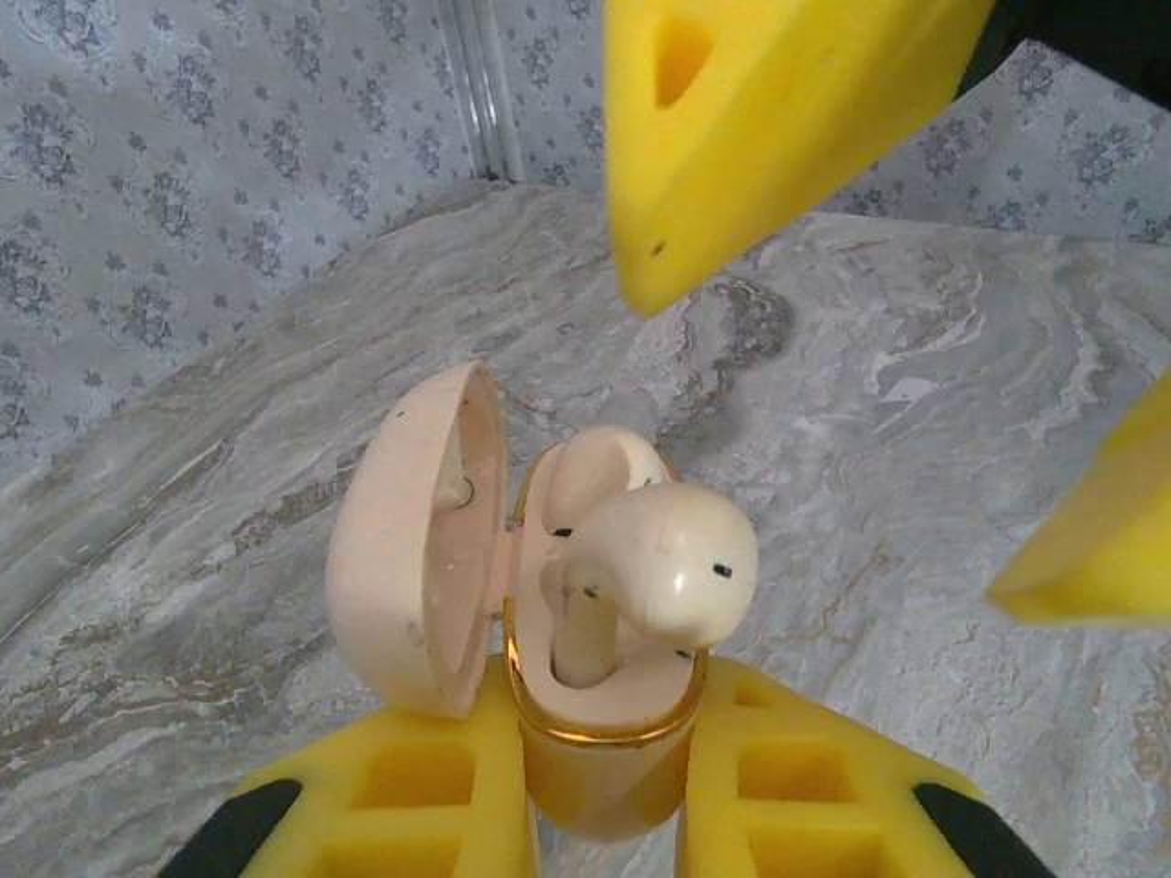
- In this photo, which edge of the lid at (421, 520) faces toward the cream earbud at (608, 461): left or right?
Options: left | right
- right
- When the lid at (421, 520) and the cream earbud at (608, 461) are slid together sideways, which edge of the cream earbud at (608, 461) makes contact, right or left?
Options: right | left
- left
